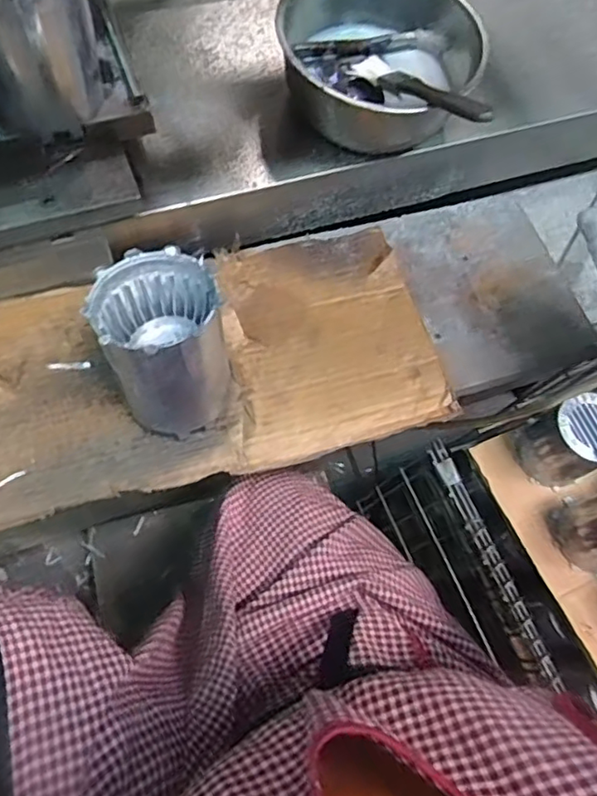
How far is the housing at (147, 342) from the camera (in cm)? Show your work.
Opposite edges: (170, 246), (170, 436)
Physical size ≈ 15.2 cm
Size in pixels = 436 - 246 = 190 px
Focal length ≈ 600 px
Depth = focal length · physical size / size in pixels = 600 · 15.2 / 190 = 48.0 cm
